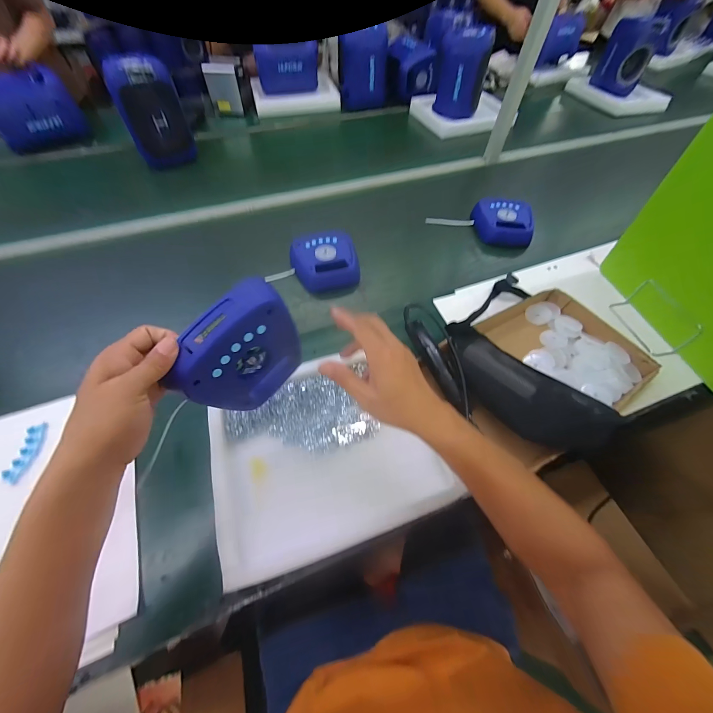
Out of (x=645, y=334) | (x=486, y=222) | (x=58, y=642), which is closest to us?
(x=58, y=642)

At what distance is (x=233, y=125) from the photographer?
1.20 m

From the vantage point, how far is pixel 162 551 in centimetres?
43.1

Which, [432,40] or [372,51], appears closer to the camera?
[372,51]

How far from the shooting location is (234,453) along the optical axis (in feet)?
1.57

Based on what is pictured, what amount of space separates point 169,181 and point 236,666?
4.884ft

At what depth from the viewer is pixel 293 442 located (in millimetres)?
505

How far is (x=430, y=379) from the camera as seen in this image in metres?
0.57

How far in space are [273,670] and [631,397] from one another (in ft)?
2.42

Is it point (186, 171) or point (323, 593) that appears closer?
point (323, 593)

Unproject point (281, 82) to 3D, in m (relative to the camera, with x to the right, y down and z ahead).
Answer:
(-0.304, -1.118, 1.249)

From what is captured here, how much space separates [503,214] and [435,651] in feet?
3.13

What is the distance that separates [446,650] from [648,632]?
260 millimetres

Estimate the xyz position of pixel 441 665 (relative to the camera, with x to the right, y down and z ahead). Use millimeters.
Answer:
(111, 406, 403)

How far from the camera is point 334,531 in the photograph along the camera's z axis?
43.8 centimetres

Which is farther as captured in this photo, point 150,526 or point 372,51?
point 372,51

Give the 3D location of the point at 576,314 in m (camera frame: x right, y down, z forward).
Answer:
(0.476, -0.091, 0.663)

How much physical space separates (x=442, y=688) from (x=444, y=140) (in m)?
1.46

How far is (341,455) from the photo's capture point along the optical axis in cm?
49.5

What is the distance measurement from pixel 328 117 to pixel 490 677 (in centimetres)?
168.2

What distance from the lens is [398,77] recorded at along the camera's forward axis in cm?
122.4

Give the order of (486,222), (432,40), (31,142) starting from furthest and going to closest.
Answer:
(432,40) > (31,142) > (486,222)

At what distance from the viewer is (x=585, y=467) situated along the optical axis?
850mm
